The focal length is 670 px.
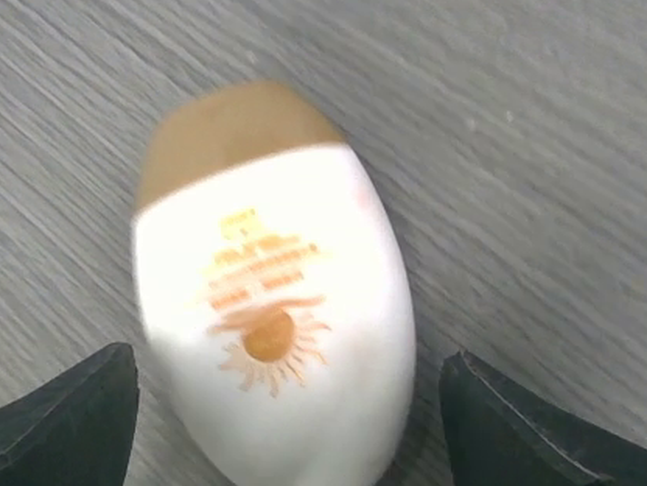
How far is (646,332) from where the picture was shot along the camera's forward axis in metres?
0.15

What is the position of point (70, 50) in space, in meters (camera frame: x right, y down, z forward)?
(-0.077, -0.059, 0.206)

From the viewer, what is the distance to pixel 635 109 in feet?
0.54

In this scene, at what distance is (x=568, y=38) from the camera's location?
6.80 inches

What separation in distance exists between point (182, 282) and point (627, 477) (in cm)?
9.4

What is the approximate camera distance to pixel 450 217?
0.17m

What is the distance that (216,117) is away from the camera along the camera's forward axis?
0.16 meters

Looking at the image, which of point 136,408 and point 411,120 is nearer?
point 136,408

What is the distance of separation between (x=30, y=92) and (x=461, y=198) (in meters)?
0.13

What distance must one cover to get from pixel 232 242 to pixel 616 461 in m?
0.09

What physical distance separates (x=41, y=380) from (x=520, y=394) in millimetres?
125

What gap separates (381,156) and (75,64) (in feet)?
0.33

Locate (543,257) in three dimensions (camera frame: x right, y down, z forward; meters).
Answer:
(0.051, 0.004, 0.157)

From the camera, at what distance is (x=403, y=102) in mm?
177

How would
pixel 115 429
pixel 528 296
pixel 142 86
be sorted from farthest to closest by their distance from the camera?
1. pixel 142 86
2. pixel 528 296
3. pixel 115 429

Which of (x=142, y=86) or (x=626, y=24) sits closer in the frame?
(x=626, y=24)

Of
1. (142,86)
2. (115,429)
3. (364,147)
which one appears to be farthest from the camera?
(142,86)

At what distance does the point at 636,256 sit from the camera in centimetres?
15.3

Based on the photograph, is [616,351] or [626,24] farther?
[626,24]

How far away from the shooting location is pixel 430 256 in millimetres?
163

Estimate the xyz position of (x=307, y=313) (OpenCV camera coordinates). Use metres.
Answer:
(-0.003, 0.015, 0.137)

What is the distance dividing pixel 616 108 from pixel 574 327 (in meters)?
0.06

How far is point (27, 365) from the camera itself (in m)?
0.18
